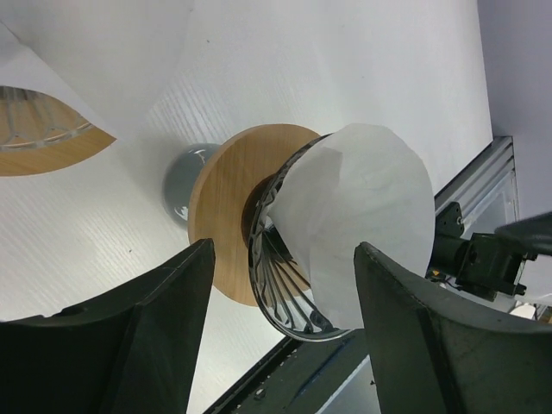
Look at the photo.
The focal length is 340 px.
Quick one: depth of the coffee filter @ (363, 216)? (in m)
~0.160 m.
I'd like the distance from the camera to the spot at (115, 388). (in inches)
~2.6 in.
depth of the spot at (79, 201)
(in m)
~0.274 m.
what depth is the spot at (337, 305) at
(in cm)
~15.5 cm.
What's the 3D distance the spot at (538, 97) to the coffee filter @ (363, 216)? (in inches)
~24.8 in.
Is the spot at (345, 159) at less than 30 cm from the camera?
Yes.
